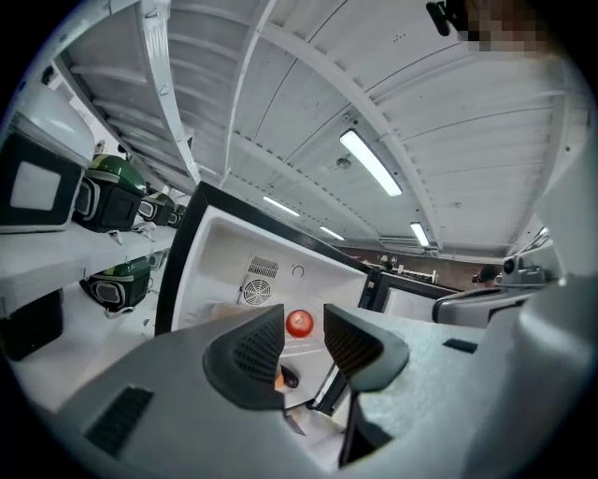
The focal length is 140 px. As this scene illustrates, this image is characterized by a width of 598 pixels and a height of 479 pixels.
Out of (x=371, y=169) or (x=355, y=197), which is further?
(x=355, y=197)

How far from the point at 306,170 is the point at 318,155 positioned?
0.572 m

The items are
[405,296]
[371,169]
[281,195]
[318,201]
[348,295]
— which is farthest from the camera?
[281,195]

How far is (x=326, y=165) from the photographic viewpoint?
7.726ft

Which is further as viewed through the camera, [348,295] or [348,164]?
[348,164]

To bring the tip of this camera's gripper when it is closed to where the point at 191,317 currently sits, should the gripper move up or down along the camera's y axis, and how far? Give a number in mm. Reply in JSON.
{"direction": "down", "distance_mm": 137}

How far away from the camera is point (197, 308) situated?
0.297m

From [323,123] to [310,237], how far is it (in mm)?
2004

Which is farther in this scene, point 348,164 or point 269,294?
point 348,164

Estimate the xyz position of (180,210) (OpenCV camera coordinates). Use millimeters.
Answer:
(-1240, -275, 1187)

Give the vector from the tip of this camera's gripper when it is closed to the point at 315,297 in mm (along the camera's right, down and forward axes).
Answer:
(40, 144, 335)

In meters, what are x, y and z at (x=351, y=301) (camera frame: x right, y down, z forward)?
(0.135, 0.170, 0.343)

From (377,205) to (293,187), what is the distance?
2.075 m

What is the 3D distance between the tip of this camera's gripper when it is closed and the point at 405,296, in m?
0.299

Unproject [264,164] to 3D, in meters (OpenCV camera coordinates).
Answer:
(-0.739, -1.510, 2.661)

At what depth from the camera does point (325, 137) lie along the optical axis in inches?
69.27

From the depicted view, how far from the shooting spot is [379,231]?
167.38 inches

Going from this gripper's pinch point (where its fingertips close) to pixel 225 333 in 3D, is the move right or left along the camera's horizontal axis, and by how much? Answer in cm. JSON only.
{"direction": "left", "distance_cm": 4.5}

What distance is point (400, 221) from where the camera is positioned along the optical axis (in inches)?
121.55

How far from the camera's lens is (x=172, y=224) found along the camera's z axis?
1109 mm

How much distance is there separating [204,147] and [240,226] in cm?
150.7

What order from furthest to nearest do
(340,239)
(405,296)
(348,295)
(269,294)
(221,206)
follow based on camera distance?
(340,239) → (269,294) → (348,295) → (405,296) → (221,206)

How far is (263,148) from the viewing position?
2437 millimetres

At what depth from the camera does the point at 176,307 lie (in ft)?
0.414

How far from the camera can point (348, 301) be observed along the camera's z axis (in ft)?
1.150

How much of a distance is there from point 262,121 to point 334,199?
232.6 cm

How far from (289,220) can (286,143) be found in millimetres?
3308
